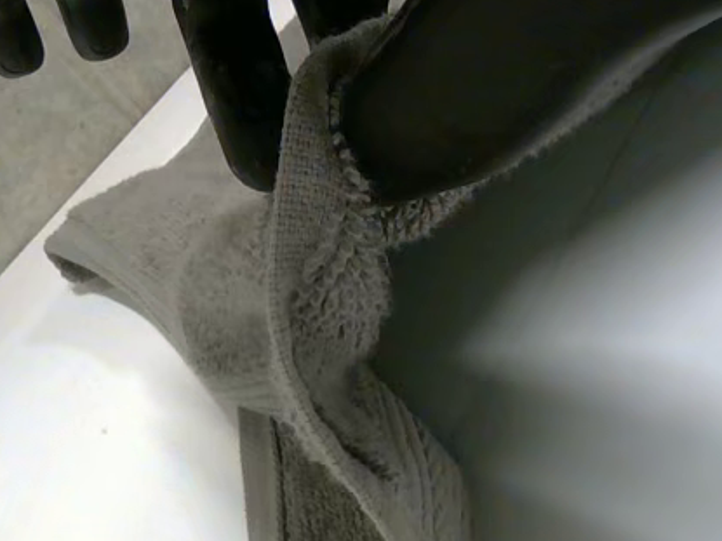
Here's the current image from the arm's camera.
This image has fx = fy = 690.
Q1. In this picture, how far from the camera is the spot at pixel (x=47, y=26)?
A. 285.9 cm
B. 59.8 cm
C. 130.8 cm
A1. B

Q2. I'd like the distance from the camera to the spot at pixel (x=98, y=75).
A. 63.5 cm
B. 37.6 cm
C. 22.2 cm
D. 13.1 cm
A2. A

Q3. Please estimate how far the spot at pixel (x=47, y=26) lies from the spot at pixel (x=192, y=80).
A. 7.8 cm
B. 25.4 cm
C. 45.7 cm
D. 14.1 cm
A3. D

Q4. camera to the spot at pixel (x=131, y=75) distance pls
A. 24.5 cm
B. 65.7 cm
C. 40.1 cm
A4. B

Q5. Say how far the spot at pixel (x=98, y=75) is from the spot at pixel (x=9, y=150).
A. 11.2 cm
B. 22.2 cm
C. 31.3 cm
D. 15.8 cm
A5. A

